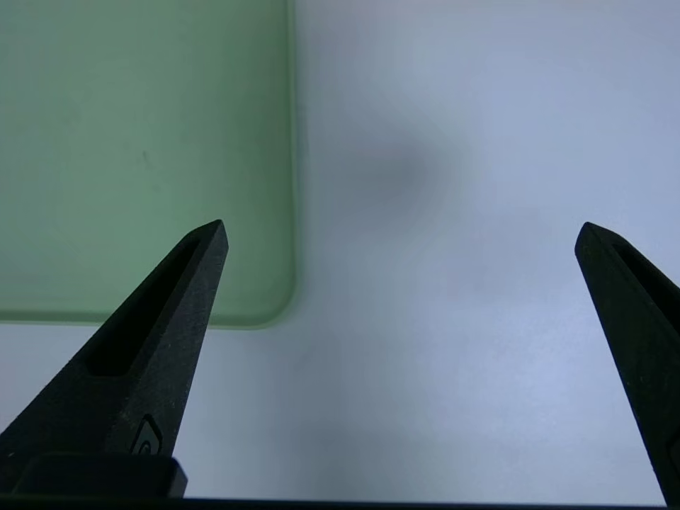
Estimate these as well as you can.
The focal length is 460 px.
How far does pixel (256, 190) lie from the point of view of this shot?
roughly 11.8 in
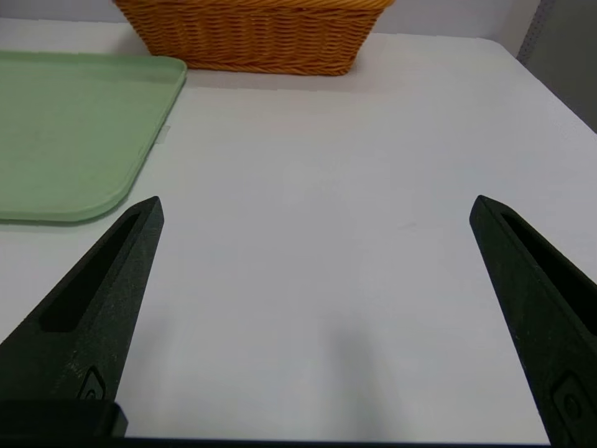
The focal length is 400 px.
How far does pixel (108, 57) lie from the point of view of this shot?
roughly 17.1 in
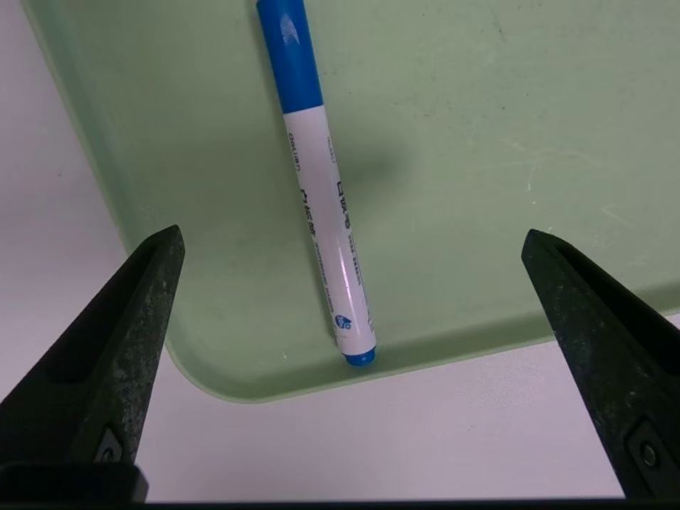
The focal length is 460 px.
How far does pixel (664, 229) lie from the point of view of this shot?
roughly 7.6 in
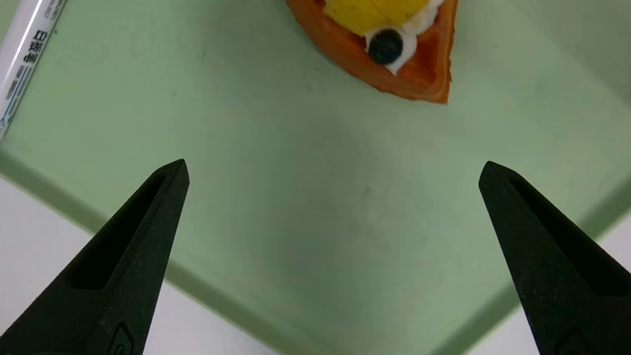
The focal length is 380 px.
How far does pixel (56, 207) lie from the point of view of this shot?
roughly 8.4 in
